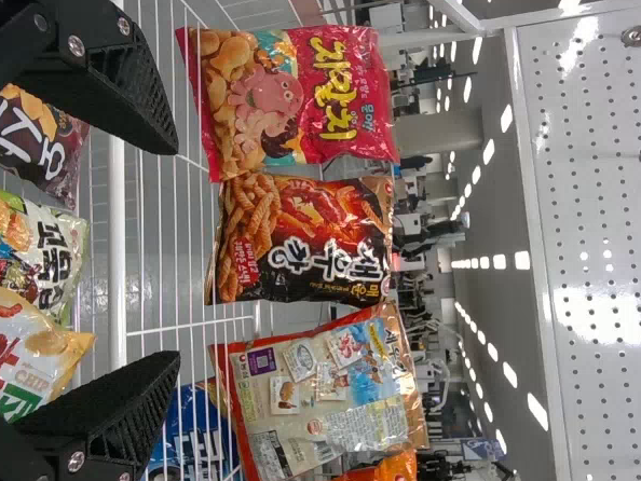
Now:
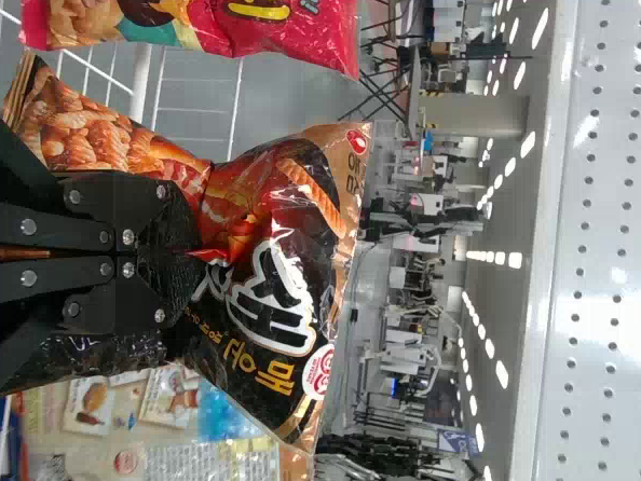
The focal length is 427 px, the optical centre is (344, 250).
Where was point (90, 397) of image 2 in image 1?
[283, 391]
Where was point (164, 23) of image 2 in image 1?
[288, 154]
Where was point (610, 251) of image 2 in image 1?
[576, 241]
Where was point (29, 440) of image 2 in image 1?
[251, 426]
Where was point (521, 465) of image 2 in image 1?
[553, 381]
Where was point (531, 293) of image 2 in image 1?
[536, 275]
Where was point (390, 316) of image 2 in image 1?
hidden
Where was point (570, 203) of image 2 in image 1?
[547, 217]
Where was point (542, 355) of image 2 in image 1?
[551, 311]
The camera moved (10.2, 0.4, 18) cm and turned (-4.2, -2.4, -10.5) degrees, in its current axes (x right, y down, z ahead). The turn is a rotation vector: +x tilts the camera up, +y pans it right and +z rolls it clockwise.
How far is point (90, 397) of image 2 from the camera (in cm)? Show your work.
Match in image 1: (283, 391)
Lens distortion: small
Corrected for the turn = (283, 391) rotated by (4.2, 2.4, 10.5) degrees = (281, 345)
Disparity in x = 281 - 90 = 191 px
Pixels from centre = 281 - 344 = -63 px
Depth = (focal length * move right - pixels from centre * move ahead) / disparity = (427 * 10.2 - (-63) * 18) / 191 = (4355.4 - (-1134)) / 191 = 5489.4 / 191 = 28.7 cm
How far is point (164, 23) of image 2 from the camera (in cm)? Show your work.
Match in image 1: (288, 154)
Lens distortion: small
Corrected for the turn = (288, 154) rotated by (4.2, 2.4, 10.5) degrees = (327, 114)
Disparity in x = 327 - 164 = 163 px
Pixels from centre = 327 - 344 = -17 px
Depth = (focal length * move right - pixels from centre * move ahead) / disparity = (427 * 10.2 - (-17) * 18) / 163 = (4355.4 - (-306)) / 163 = 4661.4 / 163 = 28.6 cm
